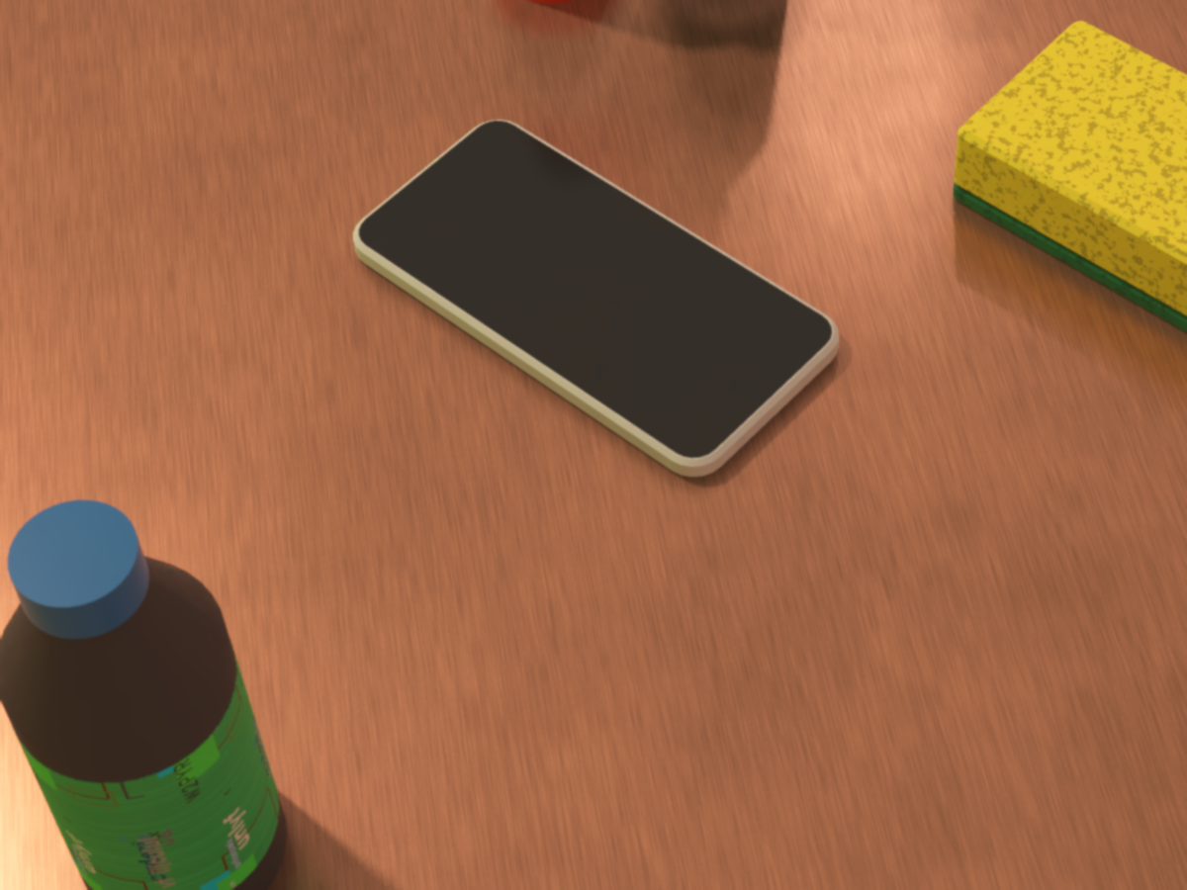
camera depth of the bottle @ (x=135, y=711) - 0.59m
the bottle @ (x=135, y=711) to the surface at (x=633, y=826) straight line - 0.15m
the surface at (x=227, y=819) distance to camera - 0.64m
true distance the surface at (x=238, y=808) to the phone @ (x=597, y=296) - 0.22m
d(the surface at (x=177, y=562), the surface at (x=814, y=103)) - 0.27m
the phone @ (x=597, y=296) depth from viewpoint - 0.79m
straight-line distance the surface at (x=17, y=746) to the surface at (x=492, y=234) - 0.22m
